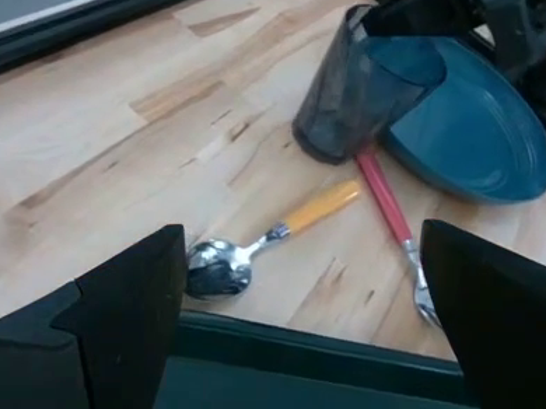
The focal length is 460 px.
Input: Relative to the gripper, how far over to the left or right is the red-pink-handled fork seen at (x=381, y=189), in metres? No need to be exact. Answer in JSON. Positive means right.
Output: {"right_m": 0.10}
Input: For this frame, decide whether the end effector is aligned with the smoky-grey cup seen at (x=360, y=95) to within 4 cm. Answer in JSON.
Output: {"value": false}
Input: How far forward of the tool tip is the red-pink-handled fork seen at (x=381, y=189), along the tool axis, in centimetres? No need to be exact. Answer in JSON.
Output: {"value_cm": 27}
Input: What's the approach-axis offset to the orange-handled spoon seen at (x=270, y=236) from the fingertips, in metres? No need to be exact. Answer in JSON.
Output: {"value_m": 0.20}
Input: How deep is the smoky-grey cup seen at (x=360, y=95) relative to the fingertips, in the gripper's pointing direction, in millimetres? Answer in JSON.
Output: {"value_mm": 243}
